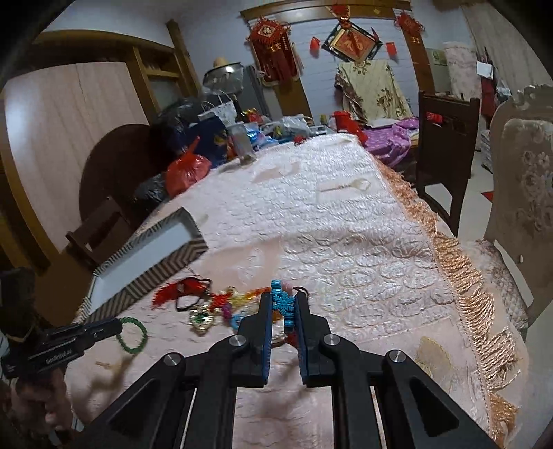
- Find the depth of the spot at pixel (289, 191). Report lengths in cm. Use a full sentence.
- The camera sees the spot at pixel (289, 191) at a depth of 46.8 cm.
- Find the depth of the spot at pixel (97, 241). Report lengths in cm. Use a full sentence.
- The camera sees the spot at pixel (97, 241) at a depth of 76.3 cm.
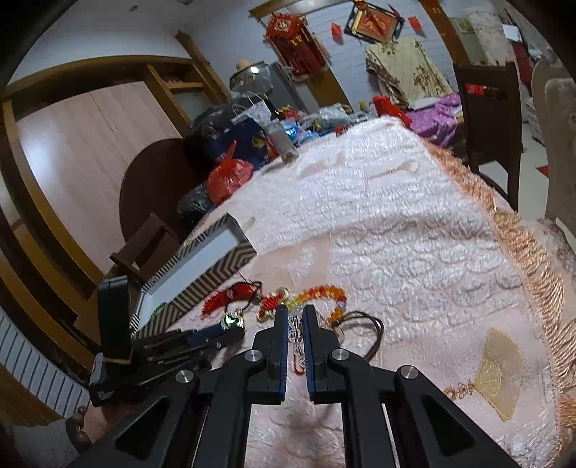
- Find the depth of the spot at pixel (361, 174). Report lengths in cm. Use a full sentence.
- The camera sees the spot at pixel (361, 174) at a depth of 41.5 cm.
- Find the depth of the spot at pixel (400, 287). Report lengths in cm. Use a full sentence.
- The camera sees the spot at pixel (400, 287) at a depth of 19.2 cm.
